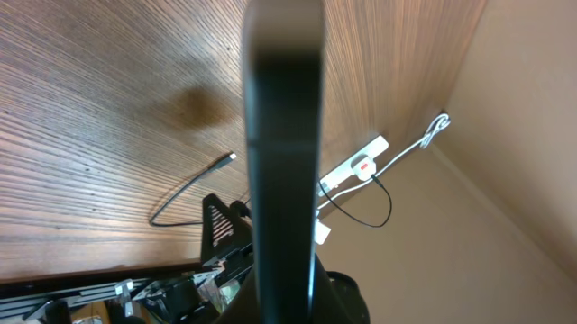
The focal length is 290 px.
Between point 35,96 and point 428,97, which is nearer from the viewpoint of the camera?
point 35,96

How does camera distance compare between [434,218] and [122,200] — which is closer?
[122,200]

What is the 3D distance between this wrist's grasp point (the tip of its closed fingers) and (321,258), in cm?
102.2

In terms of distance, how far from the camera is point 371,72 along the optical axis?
43.0 cm

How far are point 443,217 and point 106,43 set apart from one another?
1021 millimetres

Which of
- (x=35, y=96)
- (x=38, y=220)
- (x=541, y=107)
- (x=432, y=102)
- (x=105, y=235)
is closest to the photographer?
(x=35, y=96)

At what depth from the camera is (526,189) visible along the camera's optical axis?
2.368 feet

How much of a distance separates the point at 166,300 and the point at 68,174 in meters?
0.424

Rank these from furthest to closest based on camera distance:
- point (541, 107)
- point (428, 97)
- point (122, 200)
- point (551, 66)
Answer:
point (428, 97)
point (541, 107)
point (551, 66)
point (122, 200)

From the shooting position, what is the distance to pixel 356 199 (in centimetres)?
106.3

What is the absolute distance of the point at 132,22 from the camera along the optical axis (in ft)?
0.643

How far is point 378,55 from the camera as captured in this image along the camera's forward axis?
404 mm

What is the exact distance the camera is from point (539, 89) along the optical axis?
49.4cm

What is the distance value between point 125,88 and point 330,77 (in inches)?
9.56

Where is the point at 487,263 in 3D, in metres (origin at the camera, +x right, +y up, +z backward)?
(0.608, -0.308, -0.886)

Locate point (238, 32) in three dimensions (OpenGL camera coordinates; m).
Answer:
(-0.043, 0.112, -0.250)

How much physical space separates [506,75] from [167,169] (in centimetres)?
60.4

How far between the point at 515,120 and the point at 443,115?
23.8cm

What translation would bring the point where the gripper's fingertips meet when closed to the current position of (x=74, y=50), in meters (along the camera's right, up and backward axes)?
(-0.140, 0.107, -0.094)

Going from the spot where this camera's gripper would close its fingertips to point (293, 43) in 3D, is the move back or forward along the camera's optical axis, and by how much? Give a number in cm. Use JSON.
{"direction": "back", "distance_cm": 5.4}

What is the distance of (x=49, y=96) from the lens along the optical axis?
0.203m

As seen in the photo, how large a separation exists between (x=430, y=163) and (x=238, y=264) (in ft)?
2.916

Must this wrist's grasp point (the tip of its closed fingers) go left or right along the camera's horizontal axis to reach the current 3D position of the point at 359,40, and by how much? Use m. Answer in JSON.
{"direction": "right", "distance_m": 0.086}

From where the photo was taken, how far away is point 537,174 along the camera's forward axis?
2.120ft

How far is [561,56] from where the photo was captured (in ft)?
1.377

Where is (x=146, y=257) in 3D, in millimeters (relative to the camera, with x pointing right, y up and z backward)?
(-245, -163, -499)

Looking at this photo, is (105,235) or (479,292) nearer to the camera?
(105,235)
